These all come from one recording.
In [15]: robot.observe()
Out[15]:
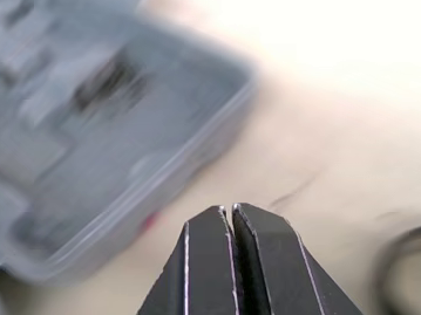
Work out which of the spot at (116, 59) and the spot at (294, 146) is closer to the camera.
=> The spot at (294, 146).
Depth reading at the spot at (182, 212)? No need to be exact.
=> Roughly 18 cm.
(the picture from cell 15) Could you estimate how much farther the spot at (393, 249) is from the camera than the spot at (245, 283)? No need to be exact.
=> Roughly 9 cm.
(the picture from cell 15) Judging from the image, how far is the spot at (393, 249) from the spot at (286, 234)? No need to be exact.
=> Roughly 10 cm.
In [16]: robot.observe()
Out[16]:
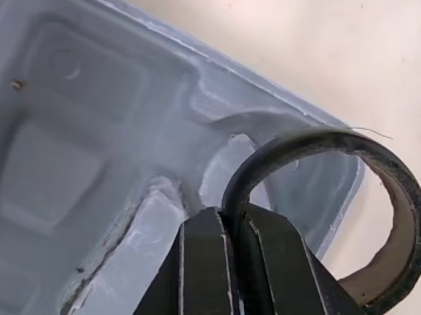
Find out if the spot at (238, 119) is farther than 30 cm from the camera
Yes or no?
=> No.
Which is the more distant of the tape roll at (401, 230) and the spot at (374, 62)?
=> The spot at (374, 62).
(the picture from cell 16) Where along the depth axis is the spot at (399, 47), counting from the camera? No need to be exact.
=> Roughly 15 cm.
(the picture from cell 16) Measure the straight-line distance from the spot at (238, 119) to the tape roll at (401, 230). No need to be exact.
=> Roughly 6 cm.
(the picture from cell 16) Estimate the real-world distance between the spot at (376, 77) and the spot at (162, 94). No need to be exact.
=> Roughly 7 cm.
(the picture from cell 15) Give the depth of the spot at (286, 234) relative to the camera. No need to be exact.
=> Roughly 8 cm.
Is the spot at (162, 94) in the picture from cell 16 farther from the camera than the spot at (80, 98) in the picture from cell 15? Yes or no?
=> No.
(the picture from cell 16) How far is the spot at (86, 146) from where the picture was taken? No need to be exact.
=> Roughly 13 cm.
